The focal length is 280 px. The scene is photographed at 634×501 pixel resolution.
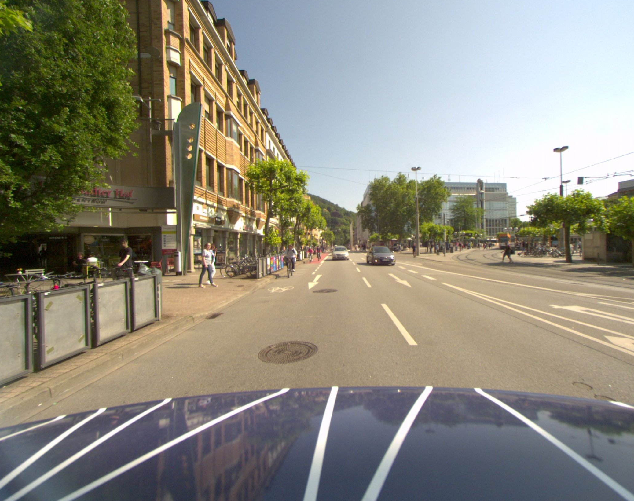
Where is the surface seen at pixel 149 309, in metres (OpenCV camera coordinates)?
(-3.20, 1.12, 5.60)

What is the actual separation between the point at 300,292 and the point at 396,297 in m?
3.69

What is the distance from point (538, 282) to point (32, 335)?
49.2 feet

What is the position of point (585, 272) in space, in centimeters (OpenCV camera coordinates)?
(1537, 124, 1487)

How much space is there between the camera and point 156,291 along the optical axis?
5.99 metres

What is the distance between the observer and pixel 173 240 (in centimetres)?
1484

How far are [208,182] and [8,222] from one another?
1075 centimetres

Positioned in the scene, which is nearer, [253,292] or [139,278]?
[139,278]

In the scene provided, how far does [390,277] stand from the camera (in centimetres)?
1340

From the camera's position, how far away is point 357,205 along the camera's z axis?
69.1 metres

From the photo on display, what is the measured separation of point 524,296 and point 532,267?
12.5 metres

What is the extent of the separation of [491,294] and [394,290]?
3041mm

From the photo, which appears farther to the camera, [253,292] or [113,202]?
[113,202]

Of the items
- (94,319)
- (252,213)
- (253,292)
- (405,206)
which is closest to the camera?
(94,319)

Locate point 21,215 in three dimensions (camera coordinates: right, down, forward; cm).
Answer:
(-885, -106, 901)

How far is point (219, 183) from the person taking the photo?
20.7m

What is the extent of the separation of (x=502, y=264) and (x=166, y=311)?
23170 millimetres

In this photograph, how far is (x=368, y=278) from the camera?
13060 millimetres

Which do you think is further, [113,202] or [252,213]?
[252,213]

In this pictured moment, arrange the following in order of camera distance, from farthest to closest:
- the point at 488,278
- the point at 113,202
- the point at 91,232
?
the point at 91,232 → the point at 113,202 → the point at 488,278

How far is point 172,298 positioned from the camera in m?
9.26

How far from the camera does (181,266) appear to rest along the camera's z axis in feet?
47.5

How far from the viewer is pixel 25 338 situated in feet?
11.5
